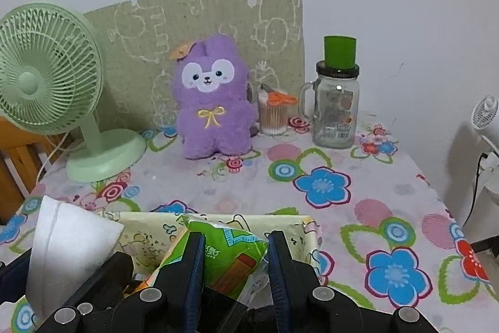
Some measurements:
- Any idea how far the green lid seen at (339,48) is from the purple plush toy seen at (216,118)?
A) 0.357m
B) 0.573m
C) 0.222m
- C
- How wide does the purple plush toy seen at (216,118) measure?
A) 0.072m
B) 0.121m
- B
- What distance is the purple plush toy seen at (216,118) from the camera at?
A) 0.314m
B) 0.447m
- B
